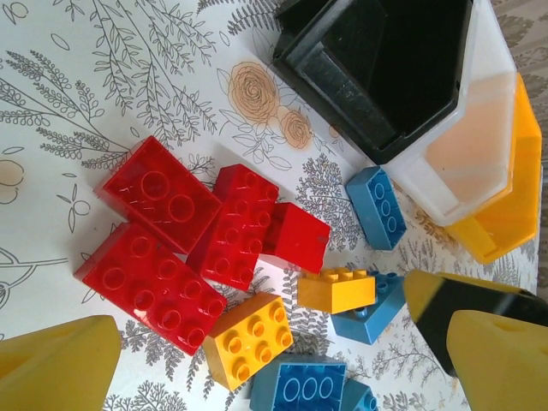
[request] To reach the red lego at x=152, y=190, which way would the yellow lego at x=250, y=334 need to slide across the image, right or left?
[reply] left
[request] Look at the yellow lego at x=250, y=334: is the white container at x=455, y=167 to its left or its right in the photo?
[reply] right
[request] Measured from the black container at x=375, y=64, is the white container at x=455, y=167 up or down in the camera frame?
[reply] down
